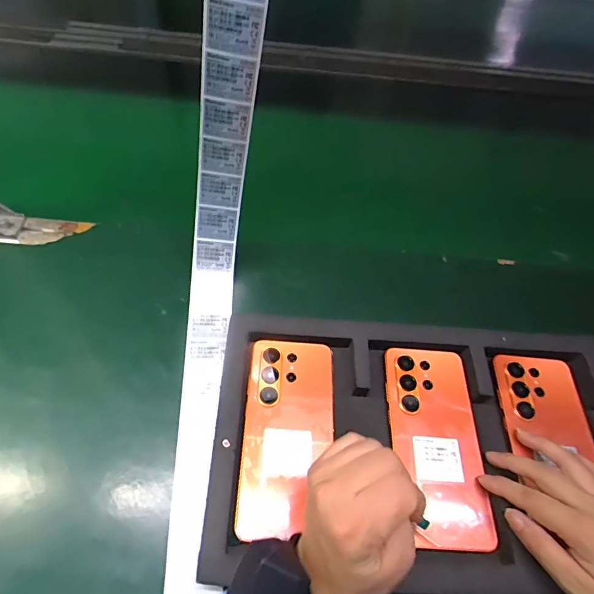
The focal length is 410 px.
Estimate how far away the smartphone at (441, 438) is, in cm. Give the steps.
Edge pixels: (417, 349), (457, 551)
Actual size parallel to the image plane ~ 18.3 cm
Size in the image = sqrt((457 - 417)**2 + (551 - 349)**2) = 206 px
Depth = focal length * actual size / size in the image = 410 * 18.3 / 206 = 36.4 cm
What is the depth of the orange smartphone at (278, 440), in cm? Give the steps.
Edge pixels: (297, 342), (278, 538)
Actual size parallel to the image plane ~ 17.2 cm
Size in the image = sqrt((297 - 278)**2 + (538 - 342)**2) = 197 px
Depth = focal length * actual size / size in the image = 410 * 17.2 / 197 = 35.8 cm
